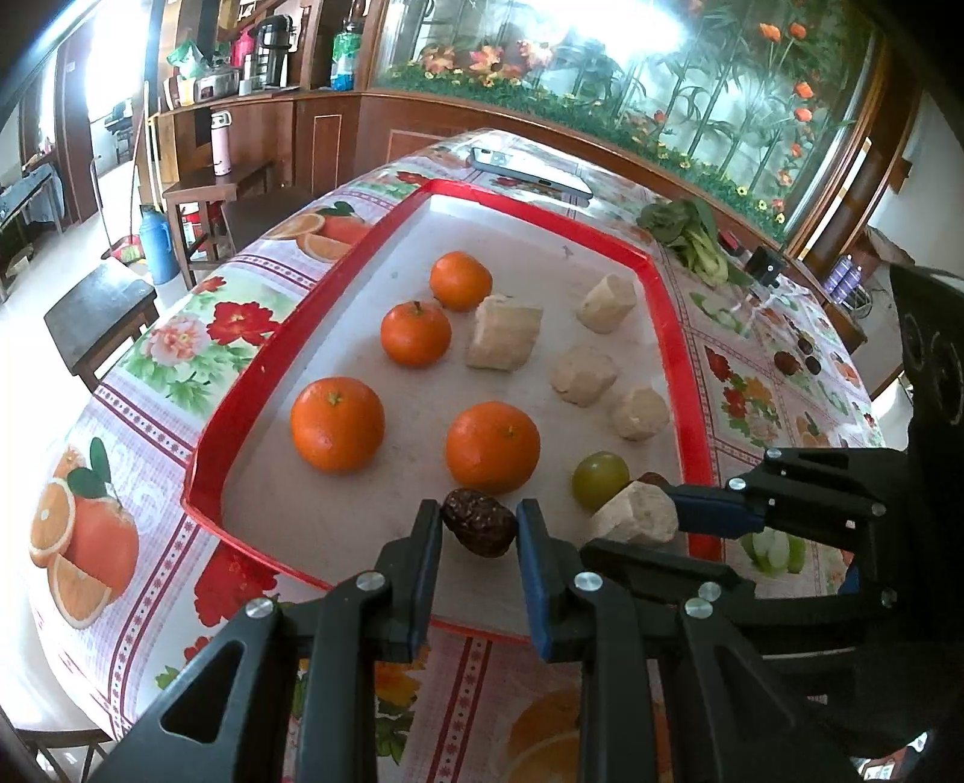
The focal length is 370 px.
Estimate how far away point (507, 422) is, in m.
0.131
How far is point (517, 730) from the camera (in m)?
0.094
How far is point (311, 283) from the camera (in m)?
0.192
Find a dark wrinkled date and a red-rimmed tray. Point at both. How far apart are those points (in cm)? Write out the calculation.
Dark wrinkled date: pixel (483, 526), depth ≈ 11.2 cm
Red-rimmed tray: pixel (319, 528), depth ≈ 12.2 cm
Offset in the image plane ≈ 6.0 cm
Depth offset = 12.2 - 11.2 = 1.0 cm
Total distance = √(offset in the image plane² + depth offset²) = √(6.0² + 1.0²) = 6.1 cm
